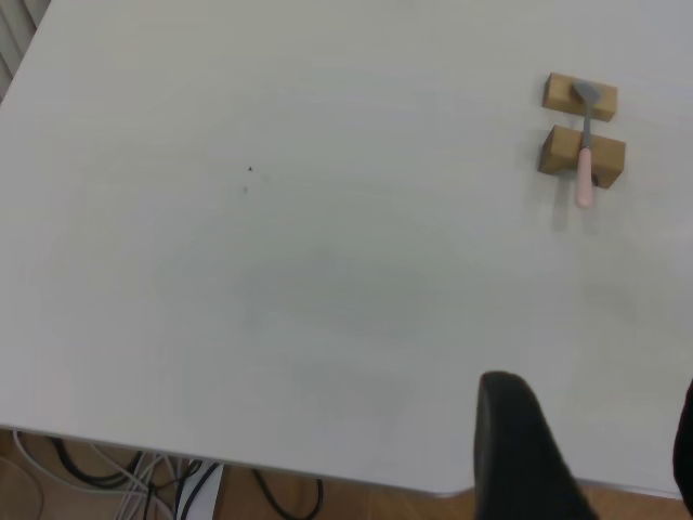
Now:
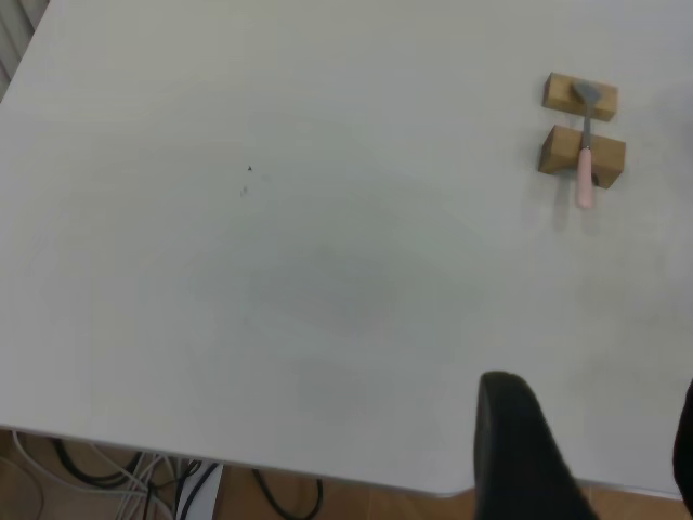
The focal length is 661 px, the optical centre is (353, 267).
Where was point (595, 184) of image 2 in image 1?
[594, 184]
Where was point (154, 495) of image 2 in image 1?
[154, 495]
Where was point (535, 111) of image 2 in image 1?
[535, 111]
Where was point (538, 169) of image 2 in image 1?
[538, 169]
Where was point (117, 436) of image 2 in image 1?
[116, 435]
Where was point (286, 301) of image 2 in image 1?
[285, 301]
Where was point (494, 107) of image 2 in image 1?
[494, 108]
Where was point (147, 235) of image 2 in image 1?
[147, 235]
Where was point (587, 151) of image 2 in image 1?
[587, 151]
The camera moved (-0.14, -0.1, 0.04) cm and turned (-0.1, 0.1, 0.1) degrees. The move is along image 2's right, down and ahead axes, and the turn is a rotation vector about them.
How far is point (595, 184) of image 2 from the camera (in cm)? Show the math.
Match in image 1: (594, 184)
Lens distortion: small
Without the rotation = (594, 184) rotated by (0.1, -0.1, -0.1) degrees = (593, 182)
Disparity in x = 593 - 595 = -2 px, too small to triangulate
Depth ≈ 56.8 cm
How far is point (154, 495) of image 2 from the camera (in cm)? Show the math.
Match in image 1: (154, 495)
Lens distortion: small
Without the rotation = (154, 495) rotated by (0.1, -0.1, -0.1) degrees = (153, 494)
Disparity in x = 153 - 154 = -1 px, too small to triangulate
Depth ≈ 127.9 cm
